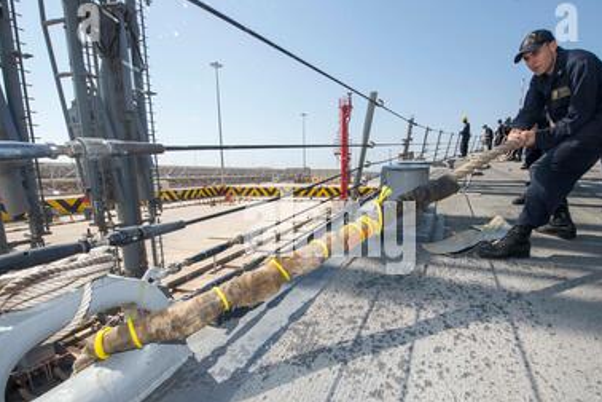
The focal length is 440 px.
Q1. How far is the person in dark clothing seen at (567,136) to the railing post seen at (365,142)?
A1. approx 204cm

Q2. How far from the camera would you say the spot at (118,338) is?
A2. Approximately 158cm.

Q3. Can you tell if the railing post seen at (365,142) is more than 200cm away from the camera? Write 1 for yes and 0 for no.
A3. 1

Q4. Could you estimate how far the person in dark clothing seen at (567,136) is from the camera?
A4. Close to 256cm.

Q5. Give the depth of the spot at (54,318) relative to the camera.
A5. Looks like 139cm.

Q6. distance the spot at (51,281) and the spot at (118,338)
A6. ~30cm

Q7. Tell me the distance from the viewpoint to the spot at (51,281).
A7. Looks like 142cm.

Q8. depth from camera for the spot at (371,396)
A8. It's roughly 156cm from the lens.

